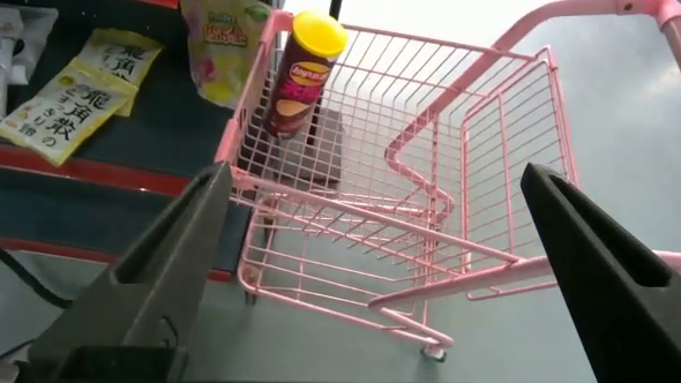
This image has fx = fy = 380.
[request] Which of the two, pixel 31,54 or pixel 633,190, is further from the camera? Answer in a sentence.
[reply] Pixel 633,190 is further away.
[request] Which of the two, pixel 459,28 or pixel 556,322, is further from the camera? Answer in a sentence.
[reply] Pixel 459,28 is further away.
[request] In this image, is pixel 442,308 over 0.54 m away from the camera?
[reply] Yes
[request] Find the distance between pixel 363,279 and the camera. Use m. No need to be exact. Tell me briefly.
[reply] Estimated at 1.13 m.
